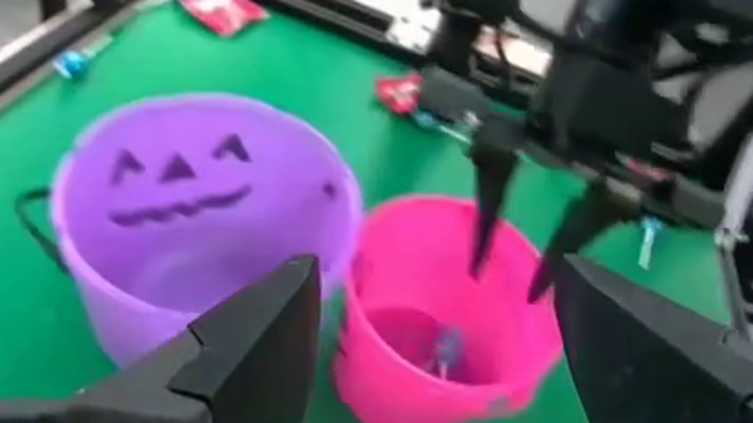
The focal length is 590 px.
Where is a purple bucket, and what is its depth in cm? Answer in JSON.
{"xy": [208, 188], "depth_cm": 45.1}
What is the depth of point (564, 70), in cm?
31.7
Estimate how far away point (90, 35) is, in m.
0.622
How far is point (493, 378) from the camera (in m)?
0.422
